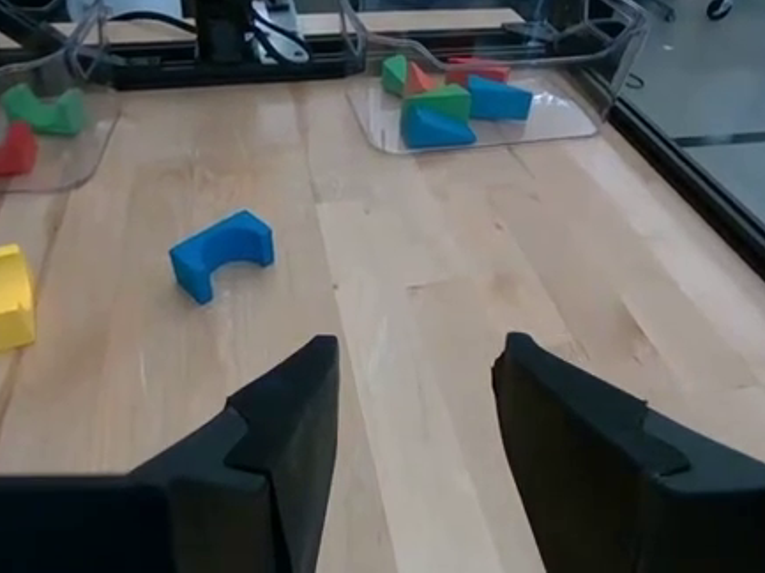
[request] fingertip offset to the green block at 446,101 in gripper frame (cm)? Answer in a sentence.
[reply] You'd move 5.7cm to the right, 0.5cm up and 43.9cm forward.
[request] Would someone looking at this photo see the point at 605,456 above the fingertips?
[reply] No.
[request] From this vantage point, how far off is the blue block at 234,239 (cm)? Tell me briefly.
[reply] Around 37.9cm.
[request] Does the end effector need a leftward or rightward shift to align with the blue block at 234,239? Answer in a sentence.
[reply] For the blue block at 234,239, it's left.
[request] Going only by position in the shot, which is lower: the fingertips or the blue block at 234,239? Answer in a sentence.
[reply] The fingertips are lower in the shot.
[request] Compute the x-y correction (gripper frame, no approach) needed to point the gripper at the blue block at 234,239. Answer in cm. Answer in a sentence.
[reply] The in-plane displacement from the gripper axis to the blue block at 234,239 amounts to 10.1cm to the left and 6.7cm down.
